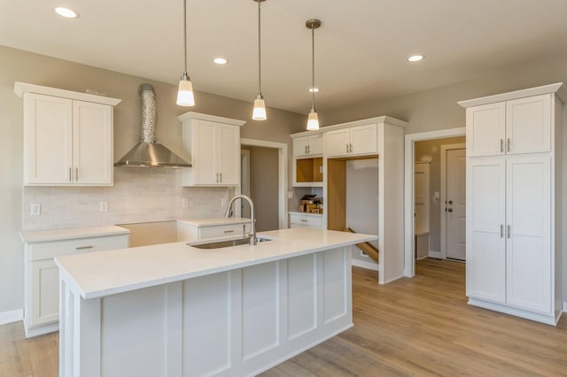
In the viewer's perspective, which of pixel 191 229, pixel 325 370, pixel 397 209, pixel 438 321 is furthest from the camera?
pixel 397 209

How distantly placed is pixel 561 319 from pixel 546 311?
0.33 m

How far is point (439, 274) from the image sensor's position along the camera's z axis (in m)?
4.90

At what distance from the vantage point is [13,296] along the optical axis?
319 centimetres

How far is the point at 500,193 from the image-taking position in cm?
336

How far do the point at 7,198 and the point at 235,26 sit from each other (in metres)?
2.72

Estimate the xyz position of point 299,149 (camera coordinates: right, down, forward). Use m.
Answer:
(0.27, -0.69, 5.66)

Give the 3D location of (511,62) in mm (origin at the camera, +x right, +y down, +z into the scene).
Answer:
(2518, -1393, 3582)

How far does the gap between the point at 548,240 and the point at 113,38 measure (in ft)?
14.7

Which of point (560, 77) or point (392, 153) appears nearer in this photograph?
point (560, 77)

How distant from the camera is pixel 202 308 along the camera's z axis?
2025 mm

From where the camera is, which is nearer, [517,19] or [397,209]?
[517,19]

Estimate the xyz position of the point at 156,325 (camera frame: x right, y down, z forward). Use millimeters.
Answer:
(-723, 778, 1846)

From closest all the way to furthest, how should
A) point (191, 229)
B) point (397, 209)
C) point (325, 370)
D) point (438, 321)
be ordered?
point (325, 370), point (438, 321), point (191, 229), point (397, 209)

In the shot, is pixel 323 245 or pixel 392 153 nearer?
pixel 323 245

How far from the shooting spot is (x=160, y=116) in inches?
164

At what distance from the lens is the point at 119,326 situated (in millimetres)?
1722

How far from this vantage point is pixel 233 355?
217cm

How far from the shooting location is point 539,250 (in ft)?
10.3

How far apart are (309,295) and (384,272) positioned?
7.01 ft

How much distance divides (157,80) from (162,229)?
1.88 m

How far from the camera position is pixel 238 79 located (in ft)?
13.3

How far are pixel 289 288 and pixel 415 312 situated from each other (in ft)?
5.60
